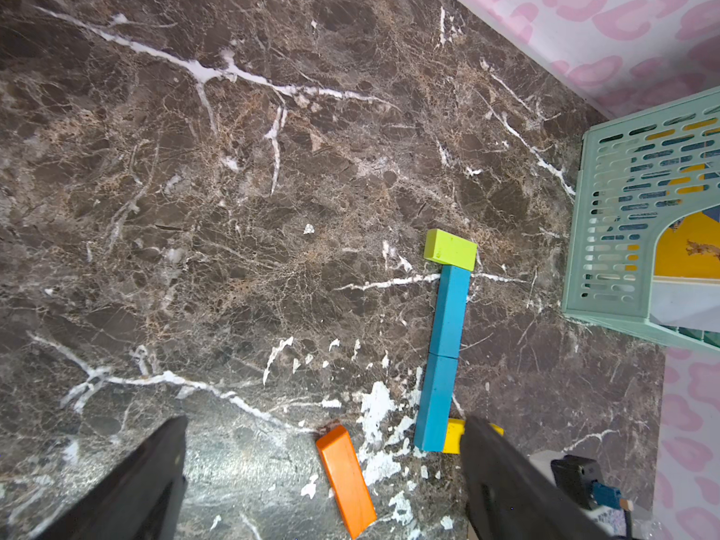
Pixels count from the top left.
What move in the plane perpendicular to the gripper's axis makes the tool tip face the orange block at column 337, row 449 head-on?
A) right by 0.4 in and down by 7.1 in
B) right by 0.4 in and up by 7.1 in
A
Forward distance along the gripper's pointing direction, fingertips to the orange block at column 337, row 449?
A) 21.6 in
B) 2.1 in
C) 4.6 in
D) 9.9 in
C
How far is it from the fingertips to the yellow block at column 449, row 250?
A) 10.9 in
B) 36.7 in
C) 6.0 in
D) 20.0 in
A
Should the TCP slide left or right to align with the blue block at column 430, row 431?
A) left
B) right
B
If the end effector travels 10 in straight along where it's pointed, does it stop short of the blue block at column 430, row 431?
A) Yes
B) No
B
